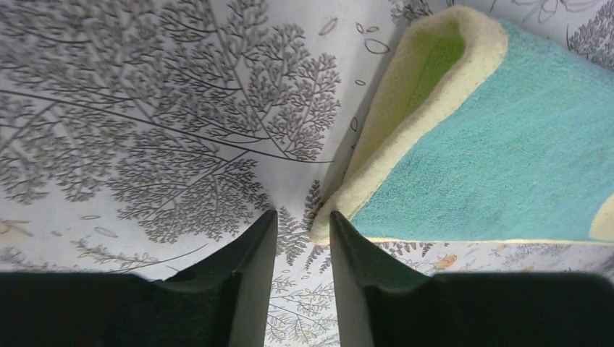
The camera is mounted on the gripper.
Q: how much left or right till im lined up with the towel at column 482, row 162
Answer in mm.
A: 95 to the right
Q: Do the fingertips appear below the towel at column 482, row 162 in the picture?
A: yes
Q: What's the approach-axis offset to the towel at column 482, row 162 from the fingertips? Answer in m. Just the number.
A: 0.031
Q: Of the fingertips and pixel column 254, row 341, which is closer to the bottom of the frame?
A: pixel column 254, row 341
